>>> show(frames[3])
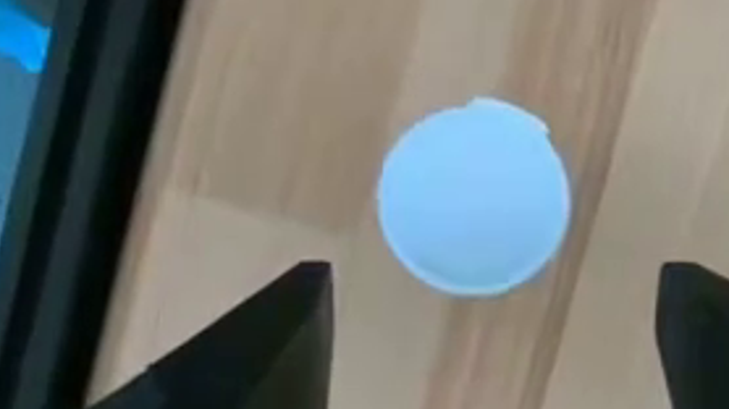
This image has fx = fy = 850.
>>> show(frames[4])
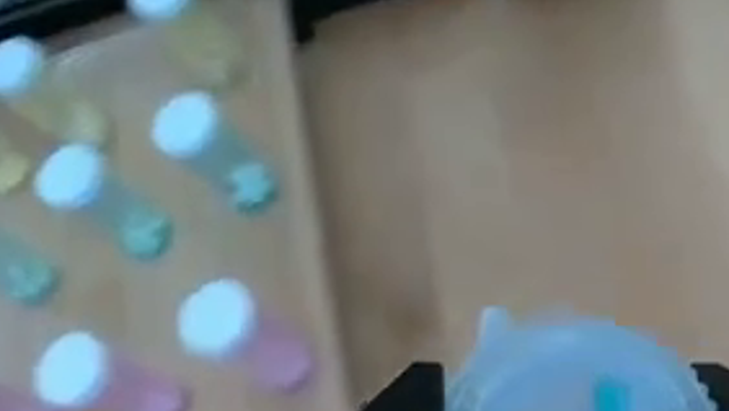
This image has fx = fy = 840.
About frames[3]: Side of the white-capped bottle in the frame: right.
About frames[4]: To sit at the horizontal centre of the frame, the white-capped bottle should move right.
